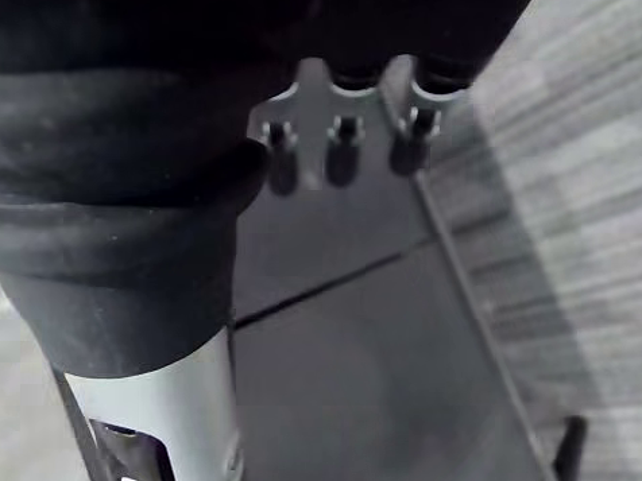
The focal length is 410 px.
Prompt: From where this photo was taken, how far away is pixel x=536, y=43, in mm? Tell me briefly.
Response: Roughly 516 mm.

Prompt: From where this photo was taken, how far away is pixel x=201, y=248, in mm? Tell me briefly.
Response: Roughly 61 mm.

Prompt: From where this photo was taken, how far away is pixel x=363, y=81, in mm? Tell me briefly.
Response: Roughly 121 mm.

Prompt: From where this photo was taken, how far away is pixel x=93, y=0, in mm? Tell me briefly.
Response: Roughly 38 mm.

Prompt: From where this photo was taken, how far away is pixel x=193, y=286, in mm? Tell me briefly.
Response: Roughly 64 mm.

